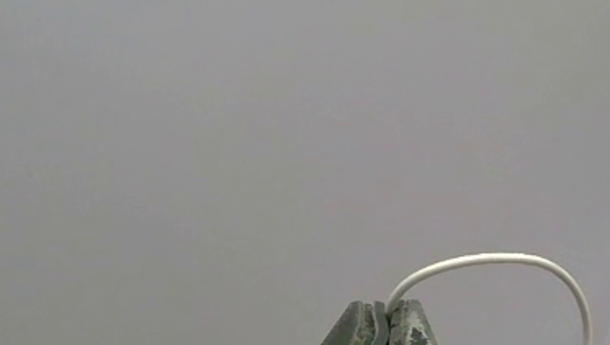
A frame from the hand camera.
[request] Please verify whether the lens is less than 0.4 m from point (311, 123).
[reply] No.
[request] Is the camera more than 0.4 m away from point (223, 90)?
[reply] Yes.
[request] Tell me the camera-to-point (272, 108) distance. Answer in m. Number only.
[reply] 0.619
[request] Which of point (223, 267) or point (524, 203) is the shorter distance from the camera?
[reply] point (223, 267)
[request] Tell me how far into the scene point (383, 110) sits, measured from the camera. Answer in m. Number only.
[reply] 0.665
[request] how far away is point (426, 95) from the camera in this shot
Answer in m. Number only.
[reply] 0.678
